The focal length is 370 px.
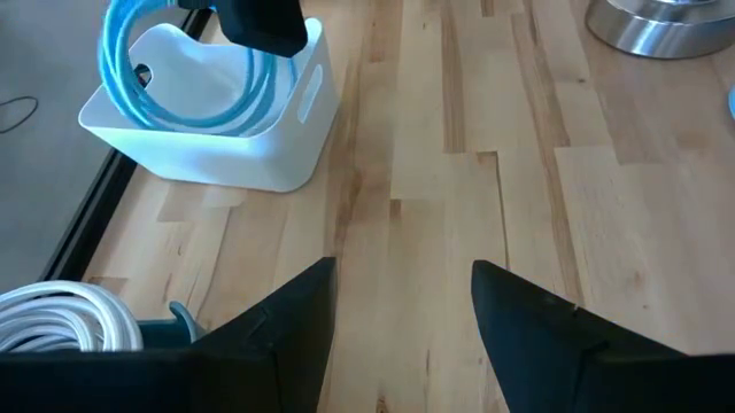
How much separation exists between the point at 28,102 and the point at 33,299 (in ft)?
9.097

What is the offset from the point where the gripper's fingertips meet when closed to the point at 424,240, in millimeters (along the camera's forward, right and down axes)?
(176, 31, 4)

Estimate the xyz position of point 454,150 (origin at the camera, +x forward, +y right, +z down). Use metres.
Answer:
(0.321, 0.072, -0.052)

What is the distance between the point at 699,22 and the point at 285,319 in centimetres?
40.4

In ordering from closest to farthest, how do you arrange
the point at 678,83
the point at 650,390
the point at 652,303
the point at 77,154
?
the point at 650,390, the point at 652,303, the point at 678,83, the point at 77,154

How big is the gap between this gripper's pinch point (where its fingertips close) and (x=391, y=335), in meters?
0.161

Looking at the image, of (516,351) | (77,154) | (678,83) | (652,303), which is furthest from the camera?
(77,154)

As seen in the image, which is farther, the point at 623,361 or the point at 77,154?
the point at 77,154

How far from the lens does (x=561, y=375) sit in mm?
64

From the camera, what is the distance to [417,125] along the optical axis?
0.344 m

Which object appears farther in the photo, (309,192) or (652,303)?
(309,192)

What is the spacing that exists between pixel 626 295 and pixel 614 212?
6.1 cm

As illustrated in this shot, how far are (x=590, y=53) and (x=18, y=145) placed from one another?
2.694m

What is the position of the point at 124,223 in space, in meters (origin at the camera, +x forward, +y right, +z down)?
(0.356, -0.238, 0.012)

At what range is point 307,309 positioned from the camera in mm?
76

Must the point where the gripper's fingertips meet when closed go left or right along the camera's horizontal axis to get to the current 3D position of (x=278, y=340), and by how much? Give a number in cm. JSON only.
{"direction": "left", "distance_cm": 2.5}

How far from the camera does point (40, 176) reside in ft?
6.044

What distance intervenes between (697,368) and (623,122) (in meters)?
0.325

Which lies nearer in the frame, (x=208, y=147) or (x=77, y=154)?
(x=208, y=147)

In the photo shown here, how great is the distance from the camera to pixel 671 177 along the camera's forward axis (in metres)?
0.271

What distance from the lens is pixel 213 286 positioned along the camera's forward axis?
30.2cm

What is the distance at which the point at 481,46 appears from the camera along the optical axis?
0.380 metres

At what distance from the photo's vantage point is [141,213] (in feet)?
1.172

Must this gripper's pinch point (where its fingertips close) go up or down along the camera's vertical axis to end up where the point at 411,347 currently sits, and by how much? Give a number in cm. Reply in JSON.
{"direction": "down", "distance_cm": 7.3}

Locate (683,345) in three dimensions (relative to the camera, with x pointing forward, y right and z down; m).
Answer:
(0.218, 0.186, 0.080)

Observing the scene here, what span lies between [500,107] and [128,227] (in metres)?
0.366

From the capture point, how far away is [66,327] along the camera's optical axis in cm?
24.0
